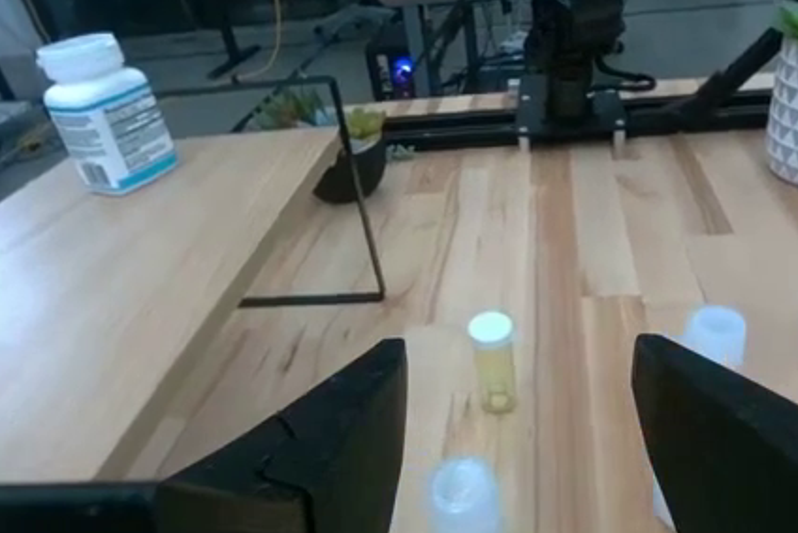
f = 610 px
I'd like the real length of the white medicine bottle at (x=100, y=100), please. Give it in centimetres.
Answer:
8.8 cm
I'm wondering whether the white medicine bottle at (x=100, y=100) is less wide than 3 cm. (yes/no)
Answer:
no
